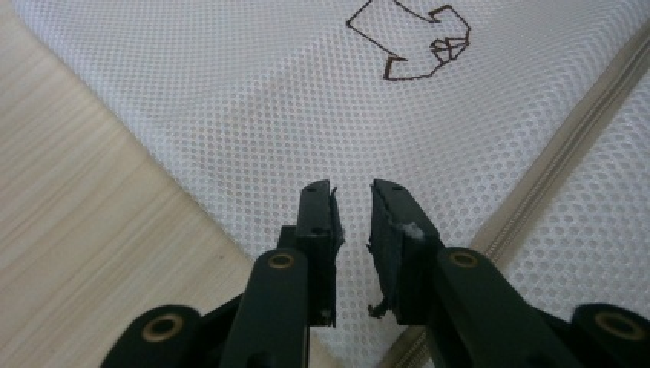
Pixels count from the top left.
The depth of the point at (226, 285) is 14.0 cm.
Between the point at (583, 158) and the point at (466, 65), the greater distance from the camera belongs to the point at (466, 65).
The point at (534, 43) sits 17.7 cm from the camera.
The distance from the point at (226, 285) to the point at (534, 43) is 19.7 cm.
The actual distance between the point at (466, 65) and the point at (250, 186) is close to 13.1 cm.
The camera sees the point at (59, 229) at a depth of 15.5 cm.
The distance from the camera to the point at (610, 235) is 13.5 cm.
The point at (250, 186) has a depth from the camera of 15.9 cm.
